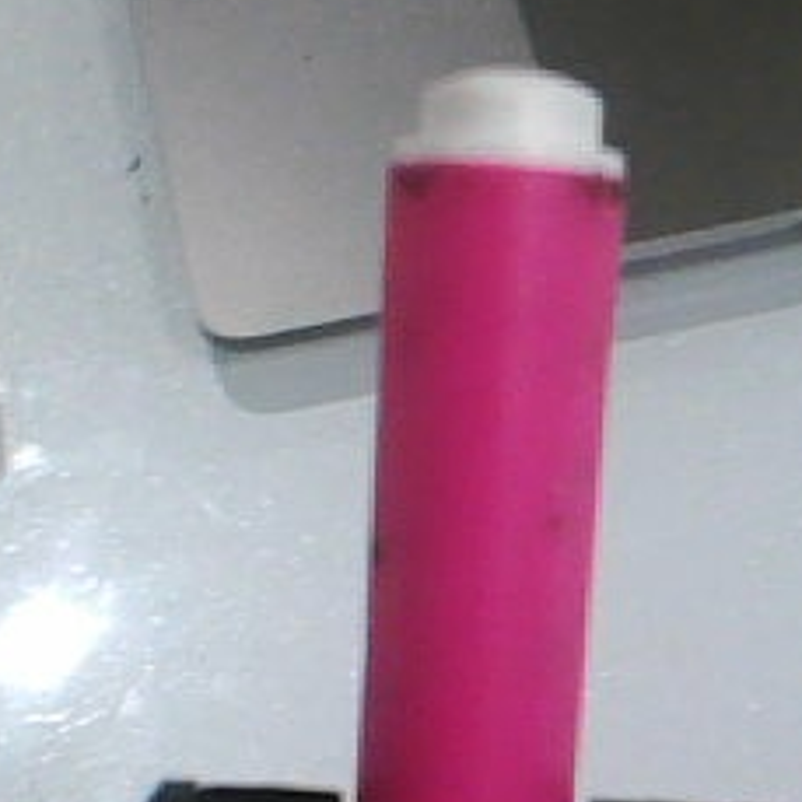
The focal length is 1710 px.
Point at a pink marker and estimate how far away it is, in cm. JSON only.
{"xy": [506, 204], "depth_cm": 9.7}
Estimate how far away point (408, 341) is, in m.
0.101
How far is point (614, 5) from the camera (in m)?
0.384
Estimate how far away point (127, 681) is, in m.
0.322
